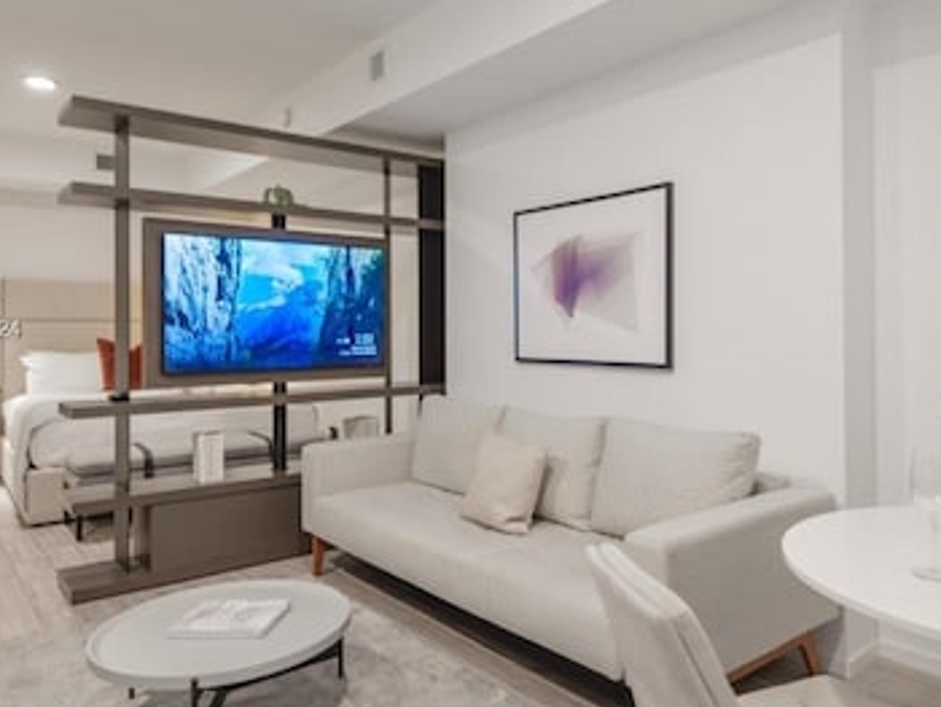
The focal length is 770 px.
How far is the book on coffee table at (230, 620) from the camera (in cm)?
243.0
